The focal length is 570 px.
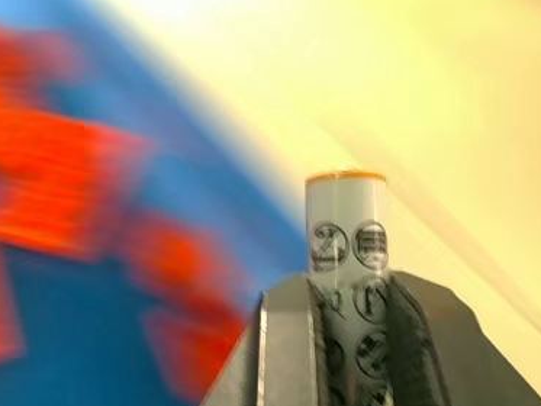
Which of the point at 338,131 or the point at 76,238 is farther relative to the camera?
the point at 338,131

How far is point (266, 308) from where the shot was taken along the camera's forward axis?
0.08 m

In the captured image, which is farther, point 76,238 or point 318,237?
point 76,238

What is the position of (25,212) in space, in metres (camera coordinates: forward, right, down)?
(0.205, -0.088, 0.004)

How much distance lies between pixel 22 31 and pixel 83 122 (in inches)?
2.84

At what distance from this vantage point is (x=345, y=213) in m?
0.09

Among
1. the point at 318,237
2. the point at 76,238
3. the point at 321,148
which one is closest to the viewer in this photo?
the point at 318,237

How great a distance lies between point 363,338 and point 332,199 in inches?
0.91

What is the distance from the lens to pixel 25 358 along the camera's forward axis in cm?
17.5

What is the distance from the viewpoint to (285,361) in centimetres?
6.9

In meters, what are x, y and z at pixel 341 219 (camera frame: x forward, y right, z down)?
(0.094, 0.012, 0.003)

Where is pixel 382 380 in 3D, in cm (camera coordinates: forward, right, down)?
(8.9, 1.8, 2.8)

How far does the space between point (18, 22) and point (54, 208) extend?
4.53 inches

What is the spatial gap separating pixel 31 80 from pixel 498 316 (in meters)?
0.22

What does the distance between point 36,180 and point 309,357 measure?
172 millimetres

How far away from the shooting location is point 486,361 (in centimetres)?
6.7

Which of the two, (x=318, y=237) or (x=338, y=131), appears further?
(x=338, y=131)

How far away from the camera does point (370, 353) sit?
90mm

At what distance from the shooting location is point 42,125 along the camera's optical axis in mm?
229

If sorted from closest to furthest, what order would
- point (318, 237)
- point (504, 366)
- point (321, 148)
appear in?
point (504, 366)
point (318, 237)
point (321, 148)

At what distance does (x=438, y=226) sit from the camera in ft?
0.84

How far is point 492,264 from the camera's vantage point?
24.9 cm
